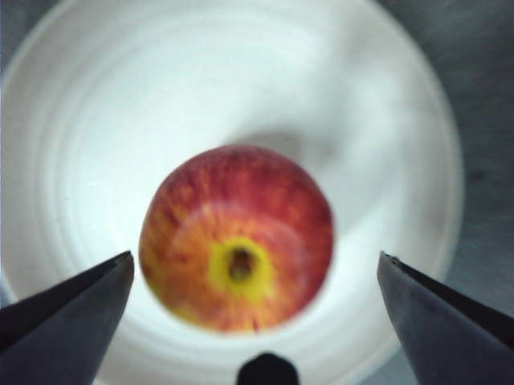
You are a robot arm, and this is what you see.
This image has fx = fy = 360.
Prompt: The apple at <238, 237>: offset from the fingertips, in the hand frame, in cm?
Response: Left: 1 centimeter, then up: 2 centimeters, then back: 1 centimeter.

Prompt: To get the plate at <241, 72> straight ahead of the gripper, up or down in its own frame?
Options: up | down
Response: up

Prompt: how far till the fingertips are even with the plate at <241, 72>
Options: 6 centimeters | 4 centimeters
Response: 6 centimeters

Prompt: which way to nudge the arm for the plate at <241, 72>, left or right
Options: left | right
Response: left

